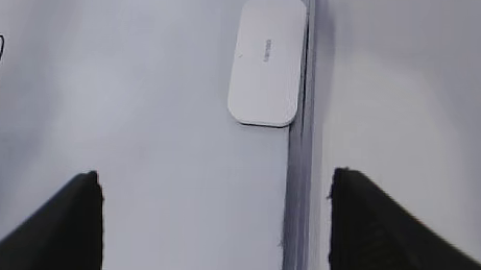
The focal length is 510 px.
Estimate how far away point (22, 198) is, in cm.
46.8
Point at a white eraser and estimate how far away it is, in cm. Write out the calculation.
Location: (263, 95)
Opposite edges: (234, 57), (301, 64)
Size in the image = √((301 − 234)² + (64 − 57)²) = 67 px
Physical size ≈ 6.1 cm
Distance from the camera = focal length × physical size / size in the image = 510 × 6.1 / 67 = 46.4 cm
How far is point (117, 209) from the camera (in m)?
0.452
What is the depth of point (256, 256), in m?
0.416
